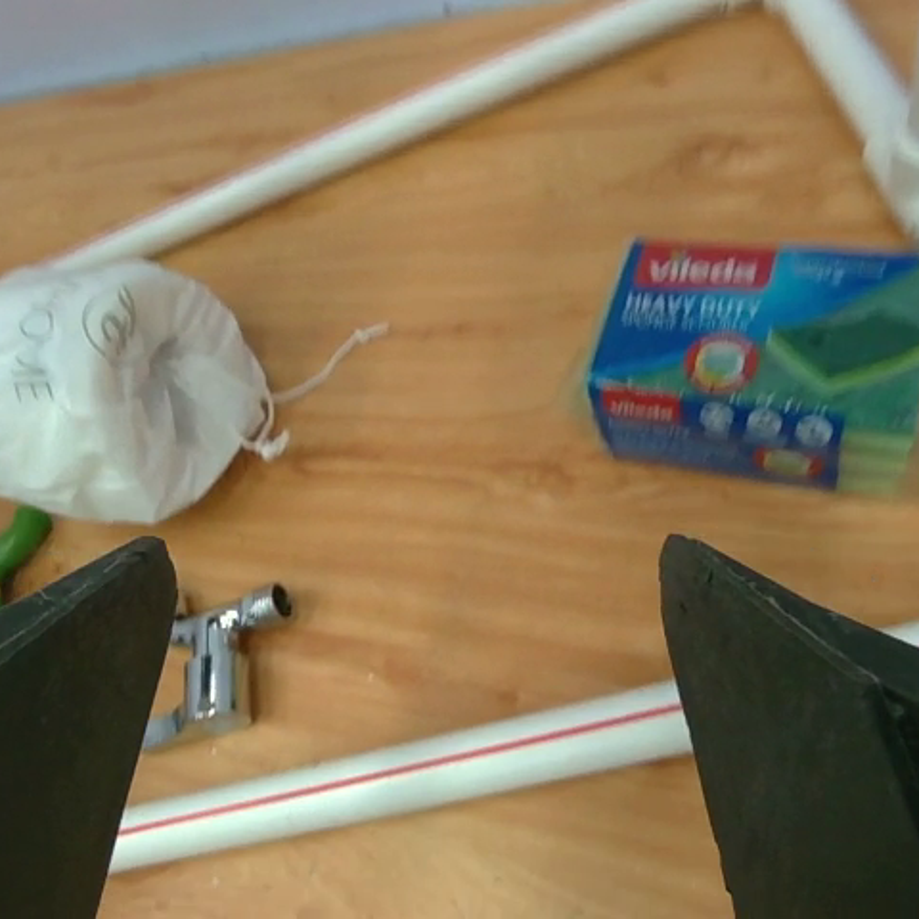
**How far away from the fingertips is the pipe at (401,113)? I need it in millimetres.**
about 416 mm

